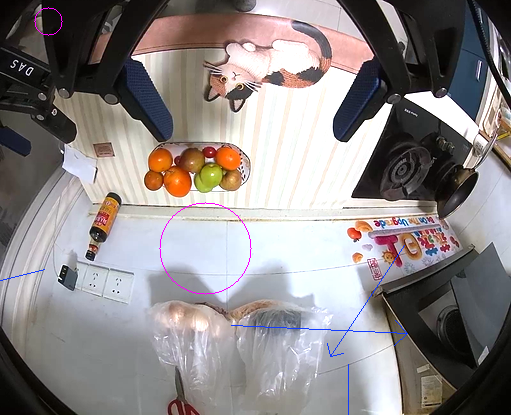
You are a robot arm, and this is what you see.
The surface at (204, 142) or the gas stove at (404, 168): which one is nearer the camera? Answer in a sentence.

From the camera's viewpoint, the closer of the surface at (204, 142) and the gas stove at (404, 168) is the surface at (204, 142).

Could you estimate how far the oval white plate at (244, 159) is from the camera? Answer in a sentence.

The oval white plate at (244, 159) sits 19.4 inches from the camera.

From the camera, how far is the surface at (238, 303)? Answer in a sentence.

Relative to the camera, the surface at (238, 303) sits at a depth of 16.9 inches.

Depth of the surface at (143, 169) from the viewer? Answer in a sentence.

The image puts the surface at (143, 169) at a depth of 19.8 inches.

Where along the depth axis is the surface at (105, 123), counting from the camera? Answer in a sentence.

The distance between the lens and the surface at (105, 123) is 15.1 inches.

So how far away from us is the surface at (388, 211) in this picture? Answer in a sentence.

The surface at (388, 211) is at a depth of 27.6 inches.

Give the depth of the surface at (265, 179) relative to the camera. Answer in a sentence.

The surface at (265, 179) sits 22.4 inches from the camera.

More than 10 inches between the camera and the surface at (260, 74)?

Yes

